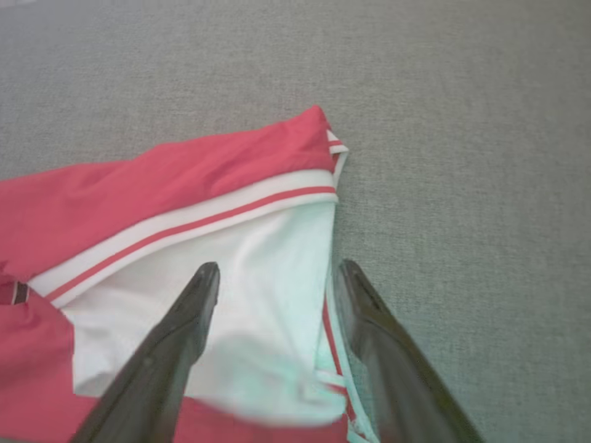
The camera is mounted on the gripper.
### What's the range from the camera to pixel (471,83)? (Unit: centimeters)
Its depth is about 20.8 centimeters.

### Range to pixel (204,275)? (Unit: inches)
It's roughly 3.7 inches from the lens.

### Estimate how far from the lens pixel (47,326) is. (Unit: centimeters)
14.0 centimeters from the camera.

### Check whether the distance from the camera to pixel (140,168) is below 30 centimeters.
yep

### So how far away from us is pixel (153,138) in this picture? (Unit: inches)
Around 7.6 inches.

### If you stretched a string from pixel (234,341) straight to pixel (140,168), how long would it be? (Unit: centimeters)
Just about 10.9 centimeters.

